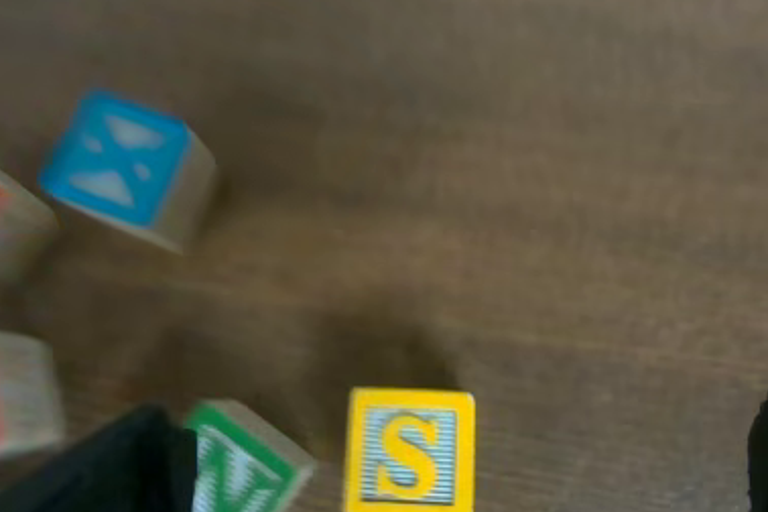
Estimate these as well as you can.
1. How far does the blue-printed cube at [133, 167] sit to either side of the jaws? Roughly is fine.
84 mm left.
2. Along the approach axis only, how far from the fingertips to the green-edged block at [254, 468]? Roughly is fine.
~47 mm.
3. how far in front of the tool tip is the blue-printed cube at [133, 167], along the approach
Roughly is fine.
~96 mm.
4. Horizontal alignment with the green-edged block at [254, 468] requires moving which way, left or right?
Left.
